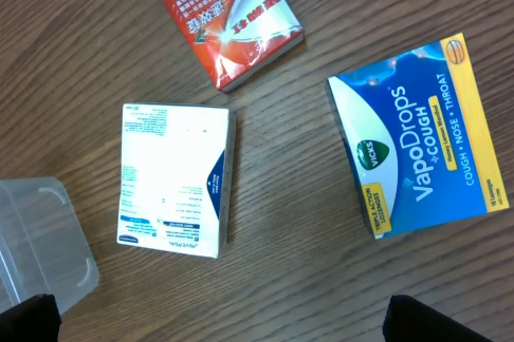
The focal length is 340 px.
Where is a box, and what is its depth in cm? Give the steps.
Location: (421, 151)
Edge pixels: (394, 55), (442, 223)
Span in pixels = √((442 − 394)² + (223 − 55)²) = 175 px
True span ≈ 11.1 cm
Depth = focal length × true span ÷ span in pixels = 340 × 11.1 ÷ 175 = 21.6 cm
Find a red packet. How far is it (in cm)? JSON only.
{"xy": [239, 32], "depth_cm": 23.3}
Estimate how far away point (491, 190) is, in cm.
21.0
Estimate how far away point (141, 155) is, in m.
0.253
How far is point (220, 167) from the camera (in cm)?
24.3
